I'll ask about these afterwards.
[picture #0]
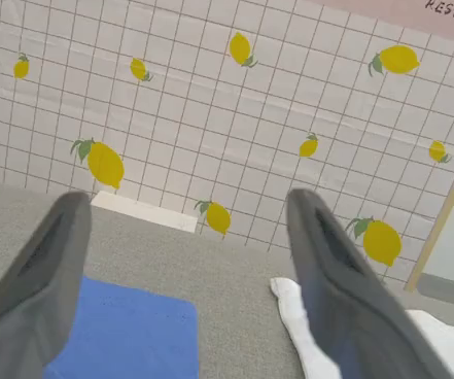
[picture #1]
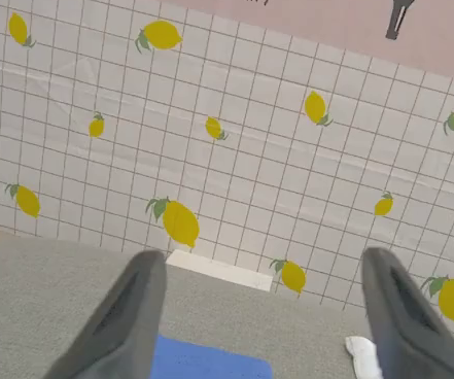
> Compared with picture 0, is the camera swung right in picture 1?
no
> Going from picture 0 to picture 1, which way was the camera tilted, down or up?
up
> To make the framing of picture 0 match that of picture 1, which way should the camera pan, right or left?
left
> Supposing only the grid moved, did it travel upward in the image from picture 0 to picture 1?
no
